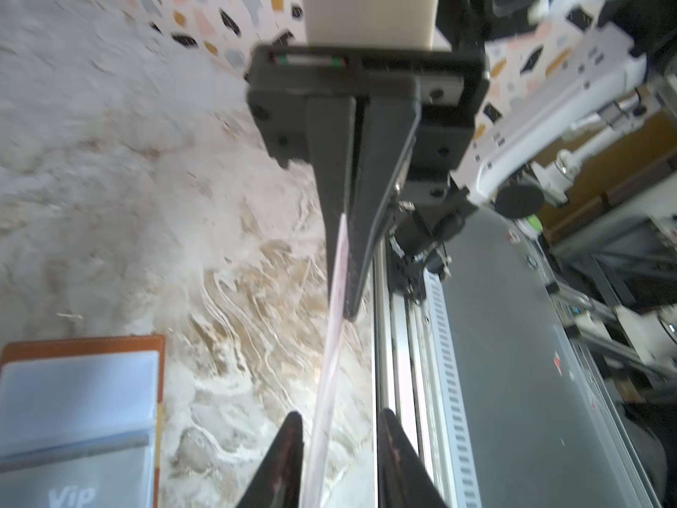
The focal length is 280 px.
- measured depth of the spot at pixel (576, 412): 50 centimeters
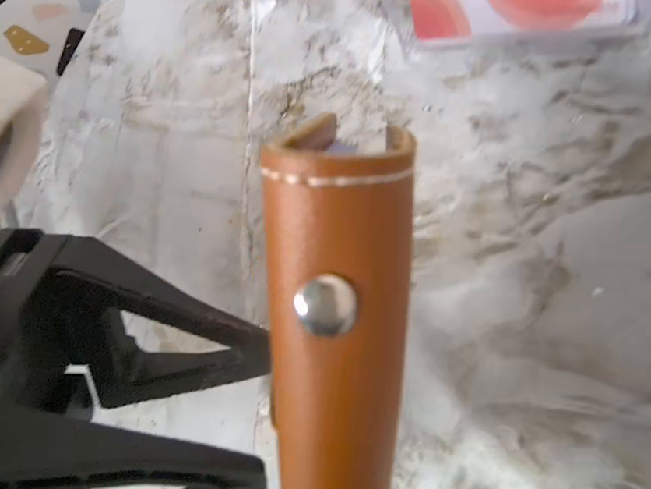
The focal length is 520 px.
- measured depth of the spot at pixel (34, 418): 14 centimeters
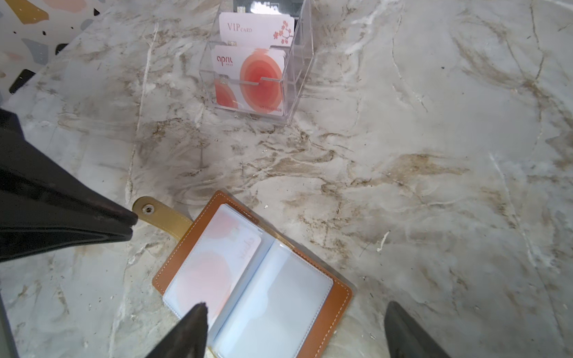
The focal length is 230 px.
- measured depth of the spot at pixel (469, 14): 25 centimeters
